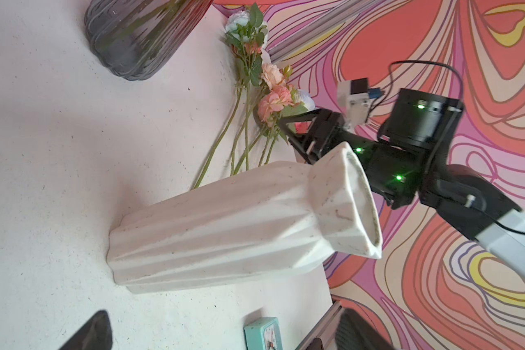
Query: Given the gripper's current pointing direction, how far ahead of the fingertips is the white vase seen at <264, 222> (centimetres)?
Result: ~8.5 cm.
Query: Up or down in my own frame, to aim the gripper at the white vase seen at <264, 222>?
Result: Down.
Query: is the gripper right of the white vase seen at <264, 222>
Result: No.
